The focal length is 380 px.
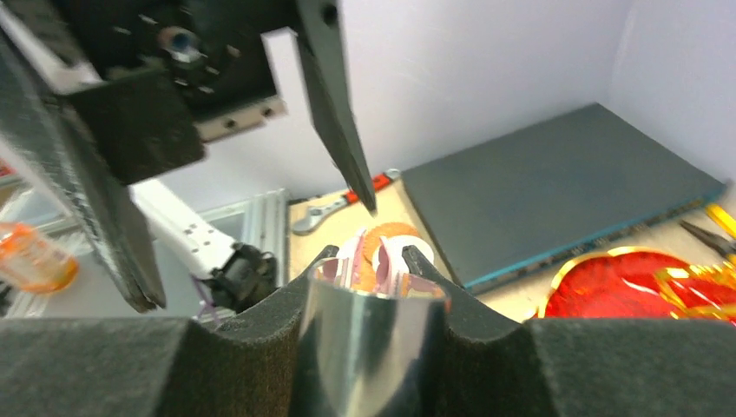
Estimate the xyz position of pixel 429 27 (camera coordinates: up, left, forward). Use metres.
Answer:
(0.322, -0.093, 0.646)

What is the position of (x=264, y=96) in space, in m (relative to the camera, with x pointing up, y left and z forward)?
(0.059, 0.056, 0.188)

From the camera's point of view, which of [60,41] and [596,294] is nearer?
[60,41]

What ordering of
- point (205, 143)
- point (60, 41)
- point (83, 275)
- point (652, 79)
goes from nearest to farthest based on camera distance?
point (60, 41) → point (205, 143) → point (652, 79) → point (83, 275)

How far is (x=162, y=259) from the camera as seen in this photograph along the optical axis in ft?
2.55

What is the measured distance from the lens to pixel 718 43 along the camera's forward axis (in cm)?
55.1

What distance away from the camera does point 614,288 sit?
305 mm

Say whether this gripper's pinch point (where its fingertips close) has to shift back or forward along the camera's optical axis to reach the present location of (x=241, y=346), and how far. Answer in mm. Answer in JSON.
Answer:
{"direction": "back", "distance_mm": 105}

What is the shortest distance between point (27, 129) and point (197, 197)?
758 mm

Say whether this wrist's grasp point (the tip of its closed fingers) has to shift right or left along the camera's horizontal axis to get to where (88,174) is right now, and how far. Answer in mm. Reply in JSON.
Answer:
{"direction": "left", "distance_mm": 100}

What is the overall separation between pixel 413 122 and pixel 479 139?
0.16m

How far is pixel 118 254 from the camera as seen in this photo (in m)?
0.13

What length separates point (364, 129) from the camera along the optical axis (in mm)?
766

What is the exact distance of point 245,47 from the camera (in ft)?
0.55

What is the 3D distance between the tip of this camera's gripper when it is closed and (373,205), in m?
0.02

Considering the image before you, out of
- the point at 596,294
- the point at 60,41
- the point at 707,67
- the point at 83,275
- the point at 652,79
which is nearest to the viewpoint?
the point at 60,41

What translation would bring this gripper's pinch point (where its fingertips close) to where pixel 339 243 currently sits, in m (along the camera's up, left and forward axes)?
(-0.040, 0.066, 0.569)

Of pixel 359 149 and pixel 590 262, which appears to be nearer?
pixel 359 149

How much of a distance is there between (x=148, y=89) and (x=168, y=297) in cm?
65.5

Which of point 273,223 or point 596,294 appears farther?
point 273,223

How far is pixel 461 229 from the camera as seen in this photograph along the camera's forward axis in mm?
623

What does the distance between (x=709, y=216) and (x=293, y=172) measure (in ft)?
2.46

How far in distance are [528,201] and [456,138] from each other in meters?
0.24

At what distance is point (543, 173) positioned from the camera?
2.199 feet

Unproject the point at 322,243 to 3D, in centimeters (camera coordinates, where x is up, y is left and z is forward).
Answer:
(-5.6, 10.1, 72.7)

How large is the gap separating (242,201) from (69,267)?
0.38 m

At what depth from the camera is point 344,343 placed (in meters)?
0.07
